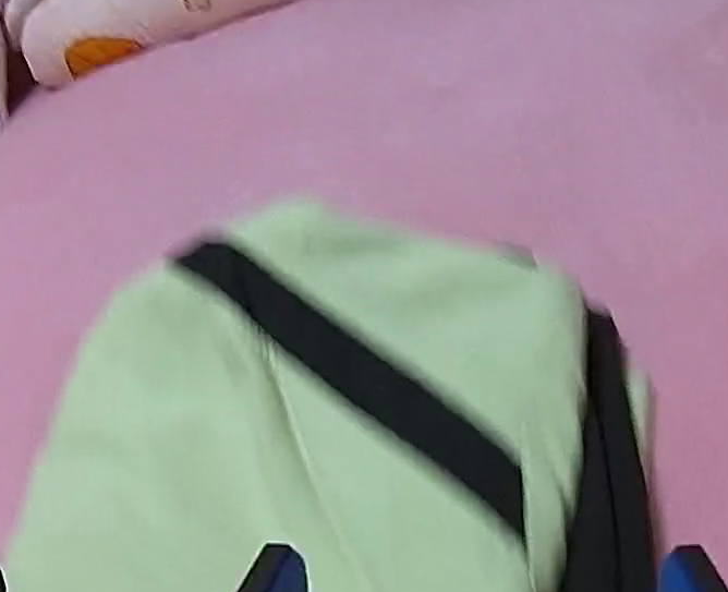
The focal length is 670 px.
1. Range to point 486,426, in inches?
About 9.9 in
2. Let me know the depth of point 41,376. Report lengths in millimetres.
About 456 mm
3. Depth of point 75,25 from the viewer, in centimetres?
About 120.3 cm
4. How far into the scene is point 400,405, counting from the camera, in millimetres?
About 267 mm
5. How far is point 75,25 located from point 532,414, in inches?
About 51.7 in
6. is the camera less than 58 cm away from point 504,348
Yes
